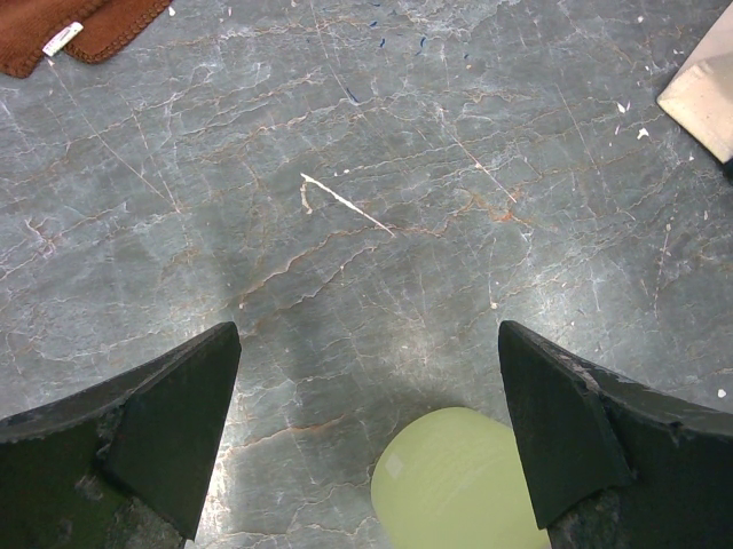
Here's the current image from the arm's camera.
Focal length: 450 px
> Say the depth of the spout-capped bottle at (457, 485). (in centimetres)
18.8 centimetres
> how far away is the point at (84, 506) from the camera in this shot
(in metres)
0.069 metres
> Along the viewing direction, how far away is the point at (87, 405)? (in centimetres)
8.2 centimetres
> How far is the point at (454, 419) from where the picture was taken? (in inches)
10.0 inches
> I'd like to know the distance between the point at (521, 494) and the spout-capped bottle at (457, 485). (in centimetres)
3.0 centimetres
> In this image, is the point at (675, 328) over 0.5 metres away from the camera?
no
